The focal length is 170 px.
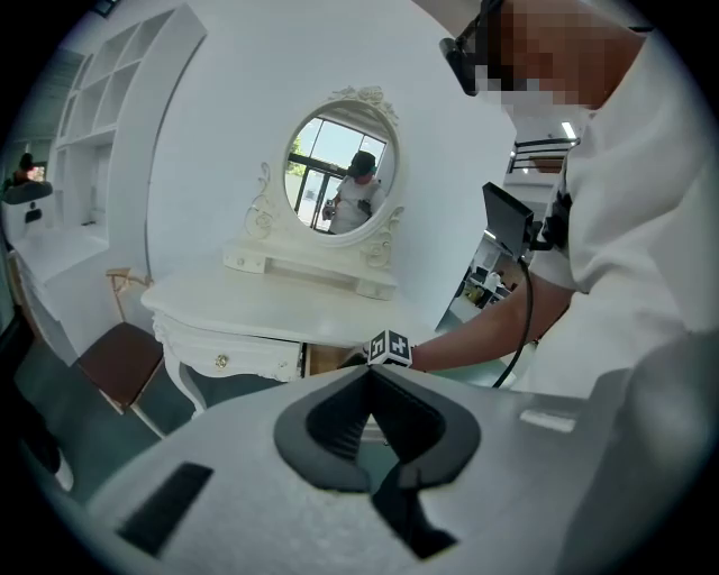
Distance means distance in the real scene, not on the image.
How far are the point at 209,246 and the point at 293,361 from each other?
25.88 inches

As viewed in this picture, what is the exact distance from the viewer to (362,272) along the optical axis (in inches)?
29.47

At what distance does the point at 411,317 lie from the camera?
0.73 m

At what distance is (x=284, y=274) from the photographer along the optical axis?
2.219ft

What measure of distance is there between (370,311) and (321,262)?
28.4cm

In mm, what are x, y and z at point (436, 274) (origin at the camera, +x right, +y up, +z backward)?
(436, 76, -951)

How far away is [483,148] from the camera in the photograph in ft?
2.17

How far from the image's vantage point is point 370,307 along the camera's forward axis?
682 mm

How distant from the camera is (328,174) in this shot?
635mm

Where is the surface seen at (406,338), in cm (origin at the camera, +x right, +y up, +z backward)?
(9.3, -11.0, -34.9)

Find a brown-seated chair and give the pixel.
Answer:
(112, 366)

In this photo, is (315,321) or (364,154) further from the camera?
(364,154)

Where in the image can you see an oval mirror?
(339,167)

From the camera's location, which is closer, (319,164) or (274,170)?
(274,170)

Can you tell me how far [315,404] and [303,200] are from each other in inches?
30.00

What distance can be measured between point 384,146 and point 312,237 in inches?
20.45

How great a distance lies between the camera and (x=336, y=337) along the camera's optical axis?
457 millimetres

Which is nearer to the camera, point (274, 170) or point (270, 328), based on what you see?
point (270, 328)

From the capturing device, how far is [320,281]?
2.414 feet
